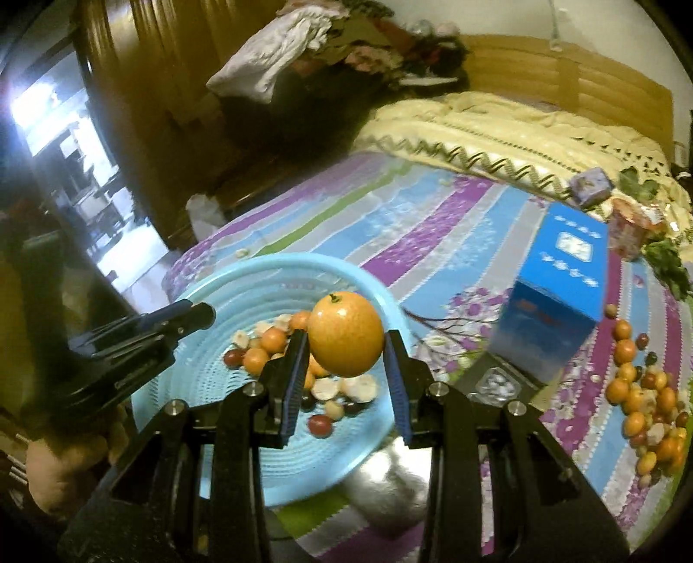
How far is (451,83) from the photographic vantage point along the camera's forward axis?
119.5cm

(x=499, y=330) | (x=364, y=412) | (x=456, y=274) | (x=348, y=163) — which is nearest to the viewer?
(x=499, y=330)

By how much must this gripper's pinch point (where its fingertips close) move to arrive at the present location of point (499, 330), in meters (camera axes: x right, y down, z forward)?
(0.142, 0.013, 0.078)

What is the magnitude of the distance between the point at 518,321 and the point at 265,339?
32.5 centimetres

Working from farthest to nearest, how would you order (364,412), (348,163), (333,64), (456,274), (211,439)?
(333,64)
(348,163)
(456,274)
(364,412)
(211,439)

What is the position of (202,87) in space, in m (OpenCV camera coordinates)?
(-0.745, -1.005, 1.008)

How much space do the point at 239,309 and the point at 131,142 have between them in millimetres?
1313

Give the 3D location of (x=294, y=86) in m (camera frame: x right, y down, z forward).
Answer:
(-0.215, -0.858, 0.975)

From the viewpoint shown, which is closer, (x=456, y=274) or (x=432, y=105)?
(x=456, y=274)

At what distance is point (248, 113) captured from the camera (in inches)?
43.25

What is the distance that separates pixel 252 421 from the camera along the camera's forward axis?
0.067 meters

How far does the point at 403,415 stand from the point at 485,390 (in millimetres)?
171

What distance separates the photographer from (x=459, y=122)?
2.702ft

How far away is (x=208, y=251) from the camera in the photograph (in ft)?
2.074

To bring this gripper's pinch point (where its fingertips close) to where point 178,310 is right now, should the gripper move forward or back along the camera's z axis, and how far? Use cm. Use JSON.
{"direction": "forward", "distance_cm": 6.2}

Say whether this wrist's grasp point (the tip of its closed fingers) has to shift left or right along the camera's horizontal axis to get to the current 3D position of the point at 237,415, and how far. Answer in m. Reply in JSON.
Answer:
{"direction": "left", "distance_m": 0.032}

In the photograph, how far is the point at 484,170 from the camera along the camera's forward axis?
2.095 ft

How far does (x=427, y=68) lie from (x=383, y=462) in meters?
1.794

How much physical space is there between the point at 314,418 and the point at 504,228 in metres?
0.512

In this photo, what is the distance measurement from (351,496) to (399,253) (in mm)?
412

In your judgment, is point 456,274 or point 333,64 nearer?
point 456,274

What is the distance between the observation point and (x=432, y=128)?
0.781 meters

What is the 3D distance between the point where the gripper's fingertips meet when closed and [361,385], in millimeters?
177

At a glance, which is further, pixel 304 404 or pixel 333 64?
pixel 333 64

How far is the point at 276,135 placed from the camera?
113.4 cm

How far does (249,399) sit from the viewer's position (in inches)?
2.86

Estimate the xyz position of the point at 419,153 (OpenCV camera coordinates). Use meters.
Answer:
(0.260, -0.408, 0.797)
